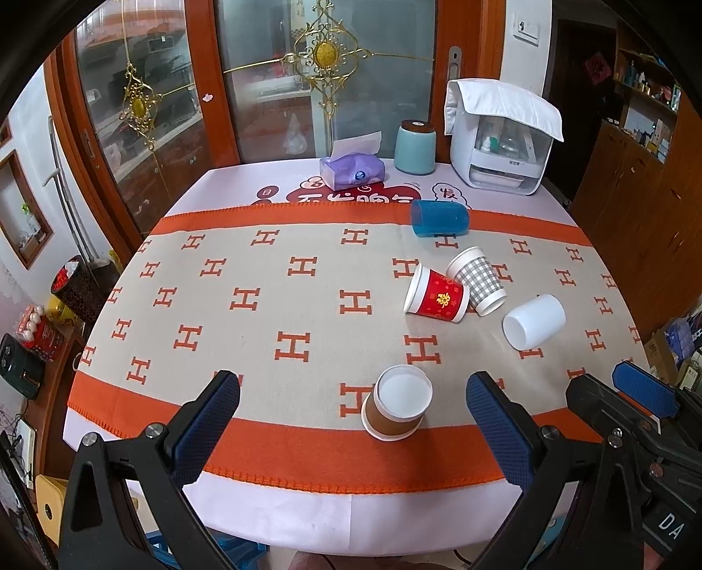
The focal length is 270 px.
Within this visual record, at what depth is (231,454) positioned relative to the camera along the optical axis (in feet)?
0.85

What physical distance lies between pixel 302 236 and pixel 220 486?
1.406 ft

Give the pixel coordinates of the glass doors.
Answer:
(263, 88)

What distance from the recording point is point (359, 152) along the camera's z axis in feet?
1.88

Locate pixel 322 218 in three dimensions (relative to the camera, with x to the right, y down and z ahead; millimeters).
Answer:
(-54, -160, 528)

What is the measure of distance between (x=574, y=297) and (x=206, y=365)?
64.3 cm

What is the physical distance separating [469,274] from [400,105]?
1.937 feet

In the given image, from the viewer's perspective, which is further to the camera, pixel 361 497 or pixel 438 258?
pixel 438 258

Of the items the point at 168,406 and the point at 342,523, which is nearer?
the point at 342,523

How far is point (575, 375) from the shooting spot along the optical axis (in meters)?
0.30

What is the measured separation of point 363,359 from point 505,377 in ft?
0.65

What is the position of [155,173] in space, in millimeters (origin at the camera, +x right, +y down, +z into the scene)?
(-1162, -743, 1176)

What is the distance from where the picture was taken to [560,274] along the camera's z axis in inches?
16.79

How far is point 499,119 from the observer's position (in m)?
0.47

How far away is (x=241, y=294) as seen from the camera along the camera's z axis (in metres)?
0.41

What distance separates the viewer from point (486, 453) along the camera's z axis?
25.2 centimetres

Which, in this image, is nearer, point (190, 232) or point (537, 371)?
point (537, 371)

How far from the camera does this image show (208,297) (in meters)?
0.41
